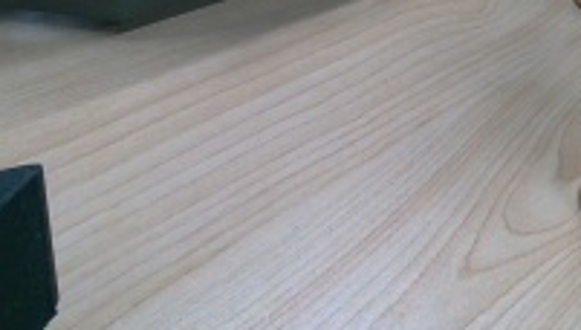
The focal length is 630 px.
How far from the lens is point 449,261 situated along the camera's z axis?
0.20m

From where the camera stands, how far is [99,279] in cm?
18.0

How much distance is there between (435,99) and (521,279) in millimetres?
102

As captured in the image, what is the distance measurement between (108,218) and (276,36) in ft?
0.46

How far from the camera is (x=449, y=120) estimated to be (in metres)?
0.27

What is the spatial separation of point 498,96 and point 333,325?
0.517ft

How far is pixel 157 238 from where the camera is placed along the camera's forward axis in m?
0.20

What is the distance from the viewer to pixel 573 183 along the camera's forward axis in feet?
0.80

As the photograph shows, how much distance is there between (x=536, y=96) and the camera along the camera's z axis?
0.961 feet

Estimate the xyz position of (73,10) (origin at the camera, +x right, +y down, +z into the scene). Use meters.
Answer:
(-0.094, -0.067, 0.268)

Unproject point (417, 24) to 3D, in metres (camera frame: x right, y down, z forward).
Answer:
(0.068, -0.075, 0.335)

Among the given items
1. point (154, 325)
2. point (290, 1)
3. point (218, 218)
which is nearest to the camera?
point (154, 325)

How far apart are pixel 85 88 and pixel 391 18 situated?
167 mm

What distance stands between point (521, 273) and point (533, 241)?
0.056ft

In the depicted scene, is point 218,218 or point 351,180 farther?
point 351,180

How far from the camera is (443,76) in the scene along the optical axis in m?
0.30

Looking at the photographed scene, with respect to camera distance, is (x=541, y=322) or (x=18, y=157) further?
(x=18, y=157)

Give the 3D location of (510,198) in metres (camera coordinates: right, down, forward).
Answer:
(0.081, 0.012, 0.233)

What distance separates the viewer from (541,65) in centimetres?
31.7

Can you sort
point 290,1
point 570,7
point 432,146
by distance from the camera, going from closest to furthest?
1. point 432,146
2. point 290,1
3. point 570,7

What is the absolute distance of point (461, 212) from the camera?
223mm

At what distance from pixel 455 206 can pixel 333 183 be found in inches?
1.73

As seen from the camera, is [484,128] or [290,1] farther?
[290,1]
